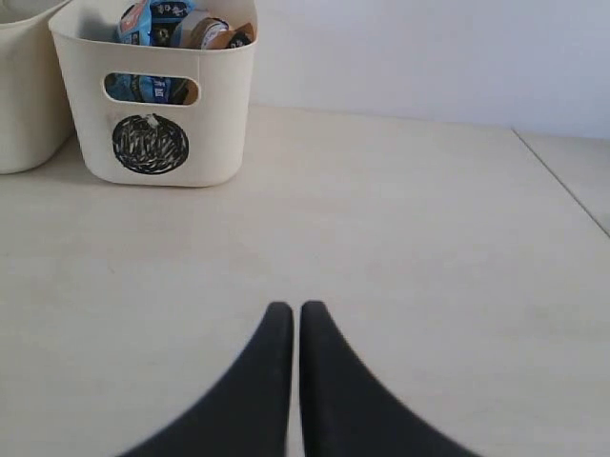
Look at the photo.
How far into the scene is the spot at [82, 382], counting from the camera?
Its depth is about 29.3 cm.
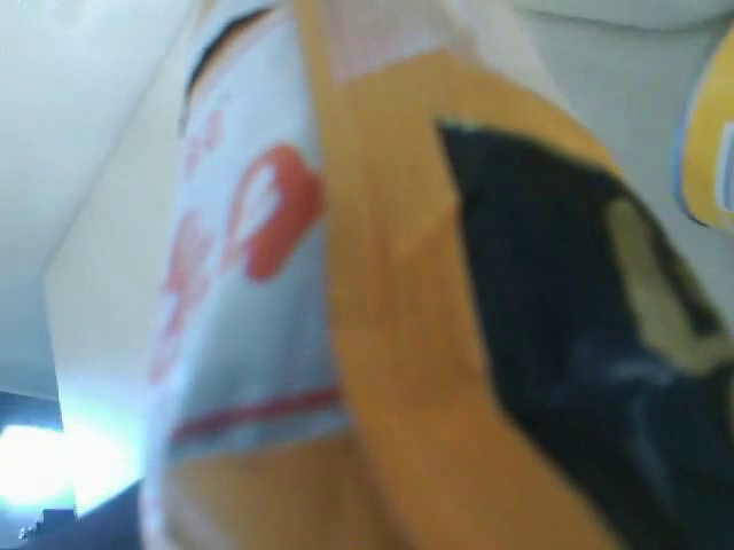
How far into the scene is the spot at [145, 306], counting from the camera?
Its depth is about 49.8 cm.
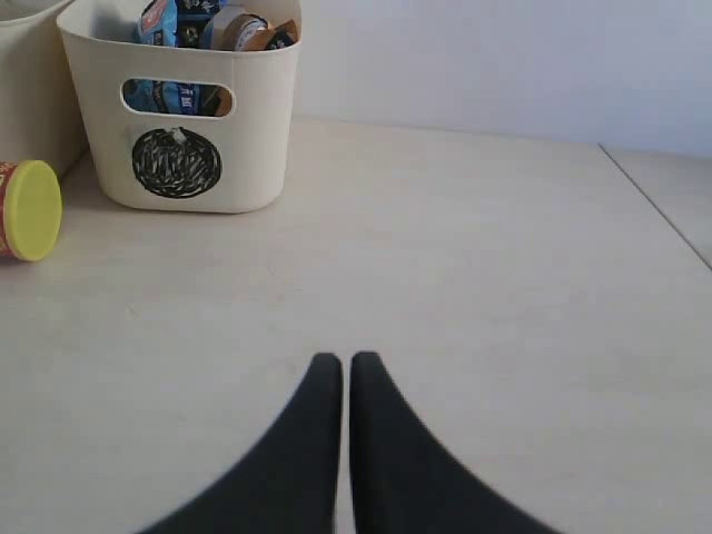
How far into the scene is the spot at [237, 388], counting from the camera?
Its depth is about 33.0 cm.
